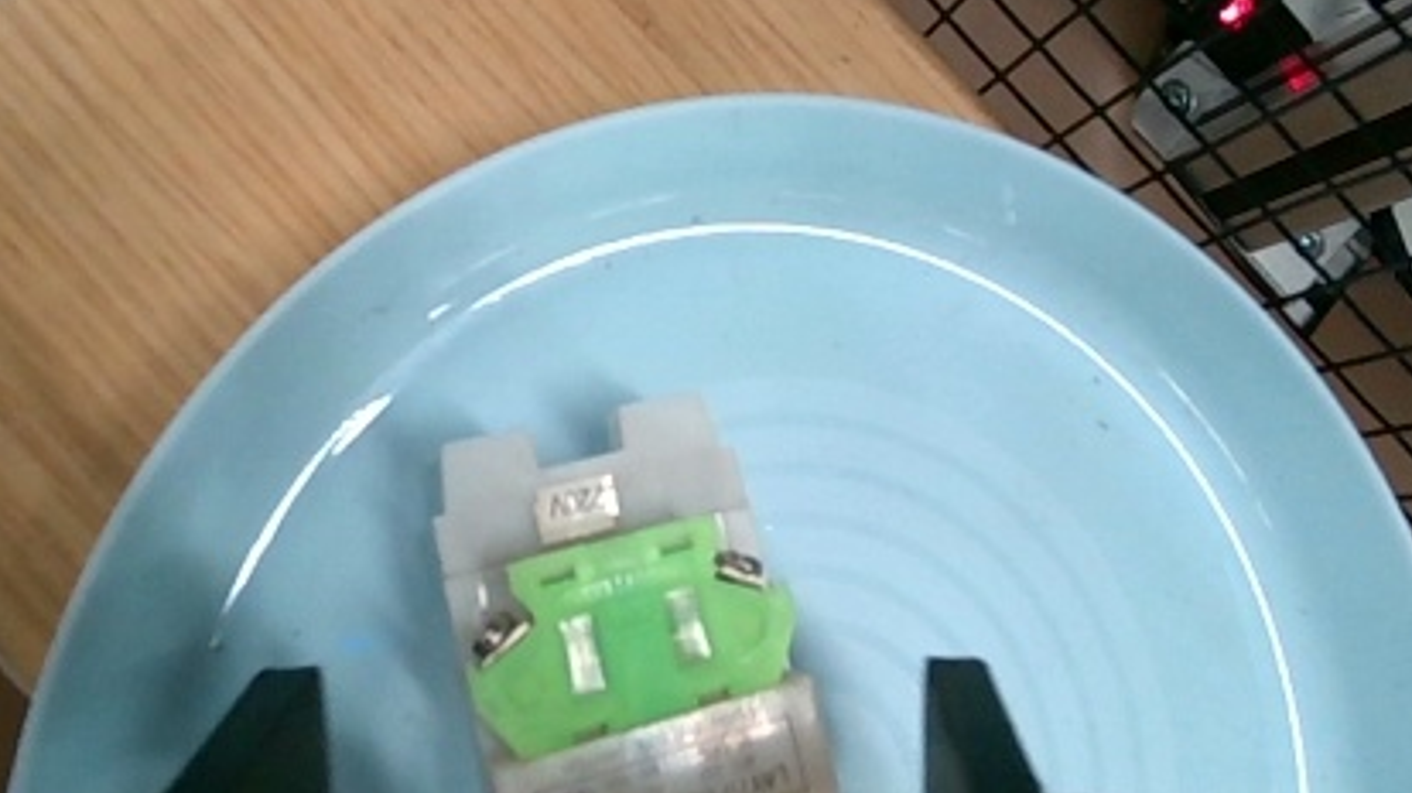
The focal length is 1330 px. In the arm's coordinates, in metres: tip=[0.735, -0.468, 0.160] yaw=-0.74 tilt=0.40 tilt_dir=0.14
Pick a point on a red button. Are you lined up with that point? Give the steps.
Red button: pixel (634, 647)
Going straight down, the gripper lands at: (628, 717)
Error right in the image: about -0.004 m
Error up in the image: about 0.010 m
Image right, in the arm's axes = (cos(yaw), sin(yaw)) = (cos(-0.74), sin(-0.74)) = (0.738, -0.674)
Image up, in the arm's axes = (-sin(yaw), cos(yaw)) = (0.674, 0.738)
Move = error right * image right + error up * image up = -0.004 * (0.738, -0.674) + 0.010 * (0.674, 0.738) = (0.004, 0.010) m
New position = tip + move = (0.735, -0.468) + (0.004, 0.010) = (0.739, -0.458) m
Distance to move = sqrt(0.004^2 + 0.010^2) = 0.011 m
Lined up (within 0.02 m)? 0.011 < 0.02, so yes
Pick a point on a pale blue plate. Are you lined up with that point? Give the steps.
Pale blue plate: pixel (1078, 476)
Going straight down, the gripper lands at: (628, 717)
Error right in the image: about 0.068 m
Error up in the image: about 0.028 m
Image right, in the arm's axes = (cos(yaw), sin(yaw)) = (cos(-0.74), sin(-0.74)) = (0.738, -0.674)
Image up, in the arm's axes = (-sin(yaw), cos(yaw)) = (0.674, 0.738)
Move = error right * image right + error up * image up = 0.068 * (0.738, -0.674) + 0.028 * (0.674, 0.738) = (0.069, -0.025) m
New position = tip + move = (0.735, -0.468) + (0.069, -0.025) = (0.804, -0.493) m
Distance to move = sqrt(0.069^2 + (-0.025)^2) = 0.073 m
Lined up (within 0.02 m)? 0.073 >= 0.02, so no
